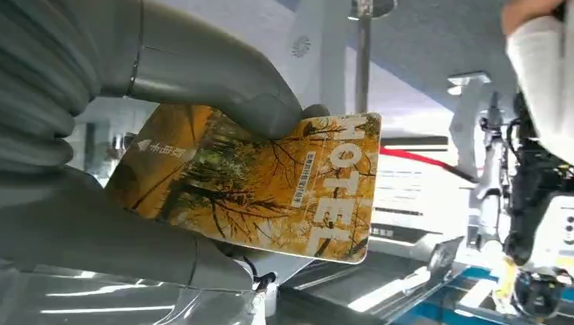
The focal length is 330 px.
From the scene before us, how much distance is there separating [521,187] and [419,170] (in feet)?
17.39

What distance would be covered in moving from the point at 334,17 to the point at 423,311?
4.04 metres

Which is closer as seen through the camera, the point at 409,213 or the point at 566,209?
the point at 566,209

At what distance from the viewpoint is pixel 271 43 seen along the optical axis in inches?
99.97

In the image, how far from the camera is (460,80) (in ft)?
10.33

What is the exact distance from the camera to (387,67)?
304.7 cm

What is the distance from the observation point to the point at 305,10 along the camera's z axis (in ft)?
4.49

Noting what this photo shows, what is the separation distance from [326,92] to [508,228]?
1.19m

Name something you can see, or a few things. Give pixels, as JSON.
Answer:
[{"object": "orange hotel card", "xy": [265, 180]}]

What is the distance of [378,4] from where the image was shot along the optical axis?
1.94 meters

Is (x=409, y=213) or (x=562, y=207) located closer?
(x=562, y=207)

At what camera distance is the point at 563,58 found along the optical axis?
565 millimetres

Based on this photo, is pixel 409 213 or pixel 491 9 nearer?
pixel 491 9

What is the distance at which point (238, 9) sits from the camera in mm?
2033

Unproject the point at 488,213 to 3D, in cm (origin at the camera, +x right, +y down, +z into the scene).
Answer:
(101.2, 25.5, 158.4)

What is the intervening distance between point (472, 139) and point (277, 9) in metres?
2.19

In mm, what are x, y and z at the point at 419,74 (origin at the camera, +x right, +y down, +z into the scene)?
(1300, -867, 3154)

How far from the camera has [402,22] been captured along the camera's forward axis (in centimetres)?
219.7
